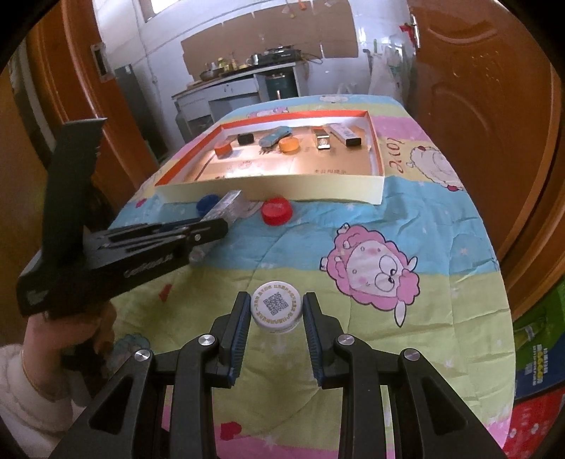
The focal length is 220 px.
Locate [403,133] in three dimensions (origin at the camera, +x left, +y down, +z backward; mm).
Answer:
(-220, -190, -303)

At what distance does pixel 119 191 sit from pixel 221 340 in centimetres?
40.8

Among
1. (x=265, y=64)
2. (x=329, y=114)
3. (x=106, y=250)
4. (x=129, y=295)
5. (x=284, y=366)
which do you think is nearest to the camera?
(x=106, y=250)

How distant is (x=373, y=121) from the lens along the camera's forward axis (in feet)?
1.16

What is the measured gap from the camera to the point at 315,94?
1.70 m

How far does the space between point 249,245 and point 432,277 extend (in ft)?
0.53

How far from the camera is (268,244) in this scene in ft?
0.64

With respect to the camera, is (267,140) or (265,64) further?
(265,64)

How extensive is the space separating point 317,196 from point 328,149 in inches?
4.49

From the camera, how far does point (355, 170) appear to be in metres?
0.24

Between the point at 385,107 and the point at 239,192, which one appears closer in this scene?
the point at 239,192

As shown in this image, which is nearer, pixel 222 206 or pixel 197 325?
pixel 197 325

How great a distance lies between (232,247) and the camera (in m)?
0.20

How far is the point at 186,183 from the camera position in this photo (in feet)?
0.82

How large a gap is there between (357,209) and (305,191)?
0.05 meters

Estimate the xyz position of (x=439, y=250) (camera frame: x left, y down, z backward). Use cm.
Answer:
(-13.8, 0.7, -15.0)

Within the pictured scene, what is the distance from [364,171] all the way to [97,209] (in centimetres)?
43.4

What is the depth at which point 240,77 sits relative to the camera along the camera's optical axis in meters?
1.39

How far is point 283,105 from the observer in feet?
1.76

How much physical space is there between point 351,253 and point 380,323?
0.06 metres

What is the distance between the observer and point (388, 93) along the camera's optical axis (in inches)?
40.61

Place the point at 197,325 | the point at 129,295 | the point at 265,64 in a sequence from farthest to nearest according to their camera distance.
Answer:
the point at 265,64 → the point at 129,295 → the point at 197,325

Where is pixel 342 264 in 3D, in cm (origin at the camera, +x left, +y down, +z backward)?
(-4.9, 1.8, -16.5)
